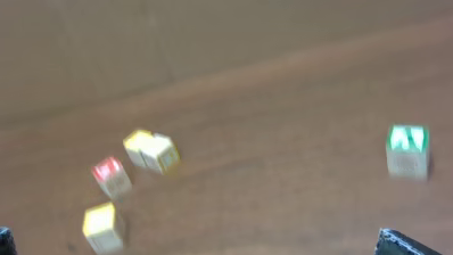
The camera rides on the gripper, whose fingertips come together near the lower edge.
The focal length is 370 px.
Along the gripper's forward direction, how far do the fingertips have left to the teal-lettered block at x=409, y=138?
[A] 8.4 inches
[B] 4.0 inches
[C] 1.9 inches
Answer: [A]
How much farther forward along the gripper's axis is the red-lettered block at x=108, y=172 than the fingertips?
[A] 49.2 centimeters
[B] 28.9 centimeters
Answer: [B]
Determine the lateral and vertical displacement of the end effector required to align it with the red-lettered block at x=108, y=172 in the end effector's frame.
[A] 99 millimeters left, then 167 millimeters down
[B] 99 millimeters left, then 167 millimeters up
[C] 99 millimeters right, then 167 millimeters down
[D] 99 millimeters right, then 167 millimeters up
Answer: [A]
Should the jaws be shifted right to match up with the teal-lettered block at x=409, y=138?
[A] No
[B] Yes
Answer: [B]
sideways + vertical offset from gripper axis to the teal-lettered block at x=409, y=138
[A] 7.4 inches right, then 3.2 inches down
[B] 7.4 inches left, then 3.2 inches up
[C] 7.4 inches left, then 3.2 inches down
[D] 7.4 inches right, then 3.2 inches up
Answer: [A]
